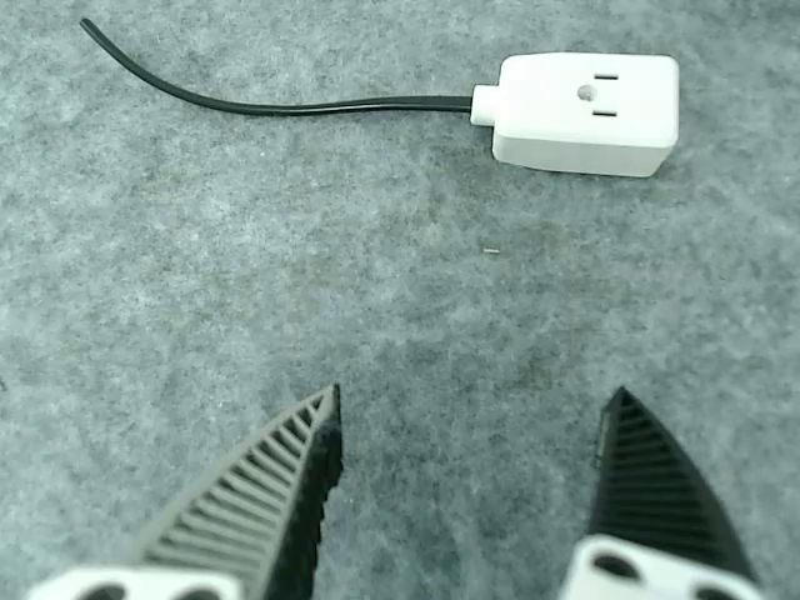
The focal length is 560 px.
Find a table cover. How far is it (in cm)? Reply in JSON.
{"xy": [249, 274], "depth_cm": 16.4}
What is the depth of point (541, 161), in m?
0.168
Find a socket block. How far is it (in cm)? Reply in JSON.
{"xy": [585, 114], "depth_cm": 15.6}
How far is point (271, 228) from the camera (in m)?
0.168
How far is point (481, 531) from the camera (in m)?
0.144
